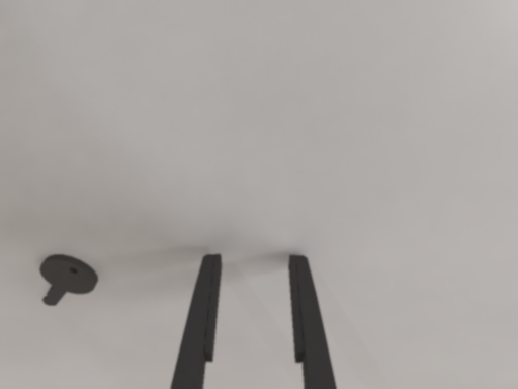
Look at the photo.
1. How far am I from the key at <67, 277>, measured at the fingertips (cm)?
9.2 cm.
2. How far is it, along the gripper's heading, from the fingertips to the spot at pixel <254, 76> (cm)?
0.7 cm.
3. Gripper pointing at the spot at pixel <254, 76> with under 3 cm of offset from its axis?
No.
4. How far is the fingertip position from the spot at pixel <0, 215> (cm)?
10.8 cm.
5. State whether the spot at pixel <75, 303> appears left or right of the gripper.
Left.
